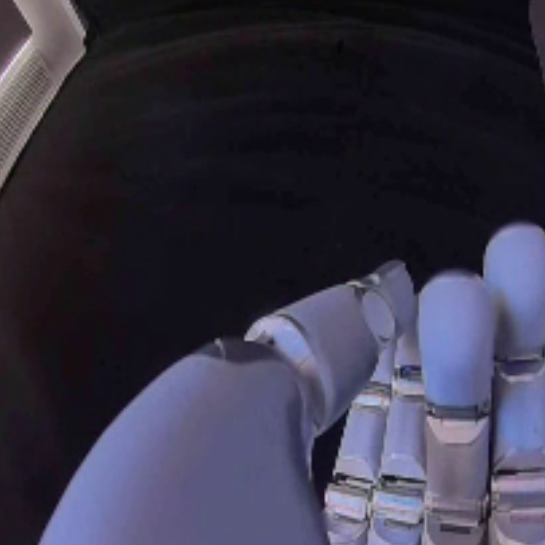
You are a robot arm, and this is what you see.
Operator: In this picture, how far from the camera is pixel [146, 377] in centimetres? A rough figure will do.
Robot: 74
Operator: Depth of pixel [6, 84] from the viewer in centimetres? A rough figure will do.
Robot: 141
Operator: does pixel [81, 318] sit closer to the lens than pixel [124, 138] does
Robot: Yes
Operator: Using depth, how far is pixel [124, 138] from pixel [224, 143] in centimetres? A rough figure will do.
Robot: 40
Operator: Can you see whether pixel [224, 143] or pixel [106, 414] is farther from the camera?
Robot: pixel [224, 143]
